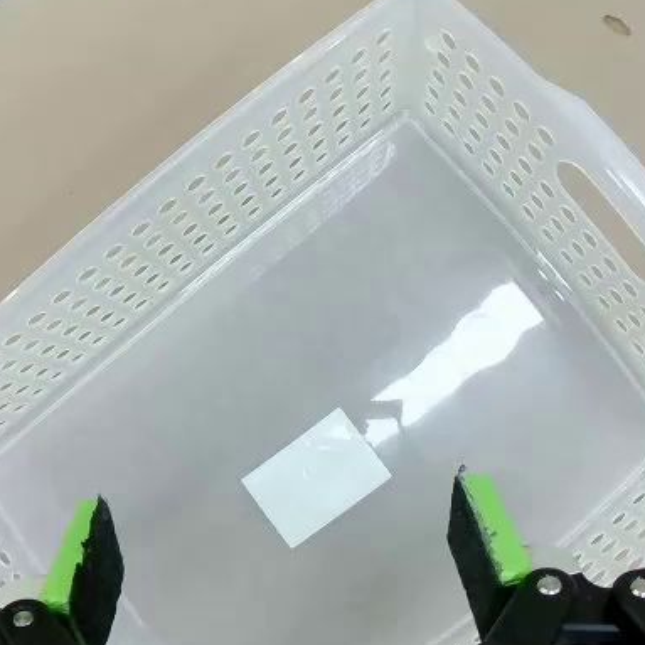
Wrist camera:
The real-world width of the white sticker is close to 3.6 cm.
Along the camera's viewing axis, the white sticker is 24.1 cm out.
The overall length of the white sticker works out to 5.1 cm.
